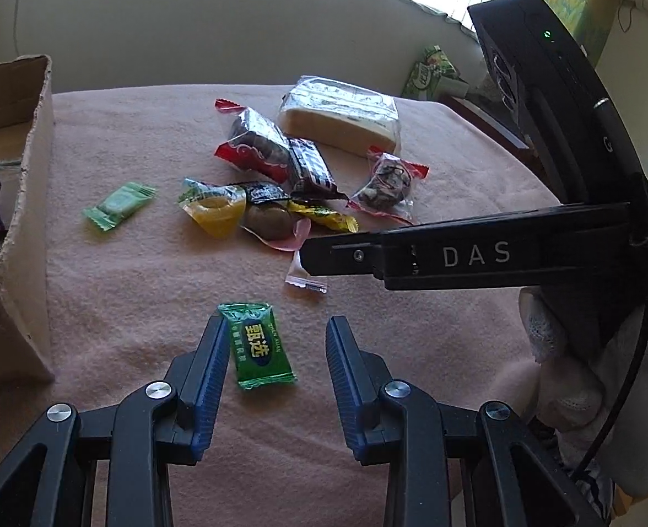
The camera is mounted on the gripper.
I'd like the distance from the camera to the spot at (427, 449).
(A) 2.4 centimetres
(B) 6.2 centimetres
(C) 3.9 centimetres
(B) 6.2 centimetres
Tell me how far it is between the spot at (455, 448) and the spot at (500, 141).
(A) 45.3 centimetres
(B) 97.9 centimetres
(B) 97.9 centimetres
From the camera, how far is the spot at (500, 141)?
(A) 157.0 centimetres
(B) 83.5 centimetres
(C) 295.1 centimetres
(B) 83.5 centimetres
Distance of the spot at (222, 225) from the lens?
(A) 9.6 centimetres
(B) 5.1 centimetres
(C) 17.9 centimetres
(C) 17.9 centimetres
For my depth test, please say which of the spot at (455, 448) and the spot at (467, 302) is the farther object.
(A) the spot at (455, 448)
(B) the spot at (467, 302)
(B) the spot at (467, 302)
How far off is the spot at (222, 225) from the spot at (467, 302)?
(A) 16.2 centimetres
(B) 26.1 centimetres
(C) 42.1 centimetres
(A) 16.2 centimetres
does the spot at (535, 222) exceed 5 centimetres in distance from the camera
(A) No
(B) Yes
(B) Yes
